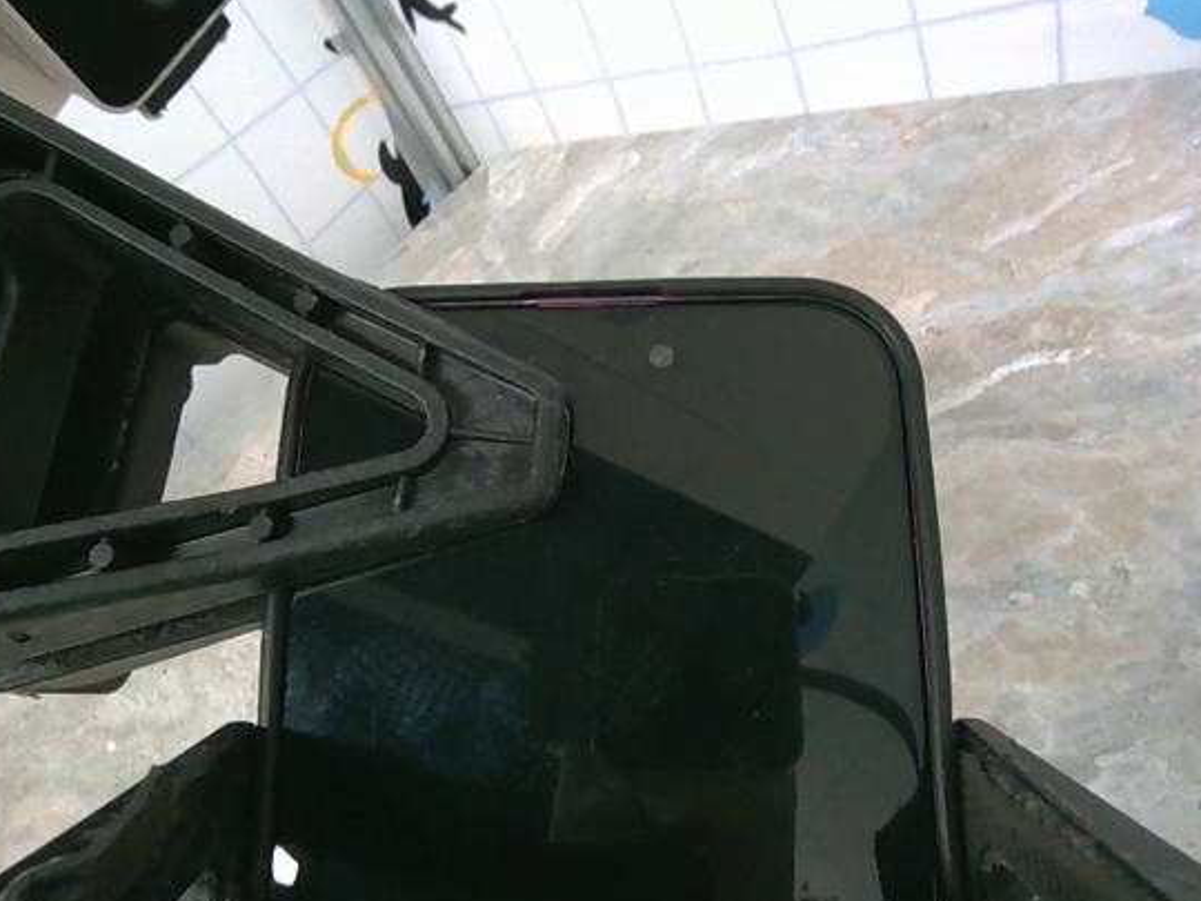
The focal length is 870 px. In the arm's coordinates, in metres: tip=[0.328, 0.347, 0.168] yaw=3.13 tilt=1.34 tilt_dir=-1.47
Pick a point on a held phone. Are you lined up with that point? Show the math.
Held phone: at (601, 655)
Where the gripper would land, going straight down: (605, 773)
Offset right in the picture ≈ 0.004 m
Offset up in the picture ≈ 0.007 m
Picture right, in the arm's axes = (cos(yaw), sin(yaw)) = (cos(3.13), sin(3.13)) = (-1.000, 0.012)
Picture up, in the arm's axes = (-sin(yaw), cos(yaw)) = (-0.012, -1.000)
Move = offset right · picture right + offset up · picture up = 0.004 · (-1.000, 0.012) + 0.007 · (-0.012, -1.000) = (-0.004, -0.007) m
Goal = tip + move = (0.328, 0.347) + (-0.004, -0.007) = (0.324, 0.340) m
Length of the move = √((-0.004)² + (-0.007)²) = 0.008 m
Lined up (within 0.02 m)? 0.008 < 0.02, so yes
